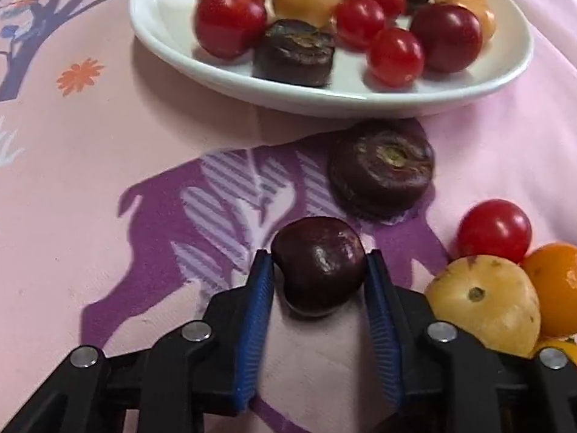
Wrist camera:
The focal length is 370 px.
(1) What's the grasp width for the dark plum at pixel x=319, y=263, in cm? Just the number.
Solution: 2.7
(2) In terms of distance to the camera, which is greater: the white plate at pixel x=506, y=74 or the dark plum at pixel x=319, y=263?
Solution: white plate
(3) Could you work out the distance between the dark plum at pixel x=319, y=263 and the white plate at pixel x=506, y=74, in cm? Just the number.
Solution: 12.5
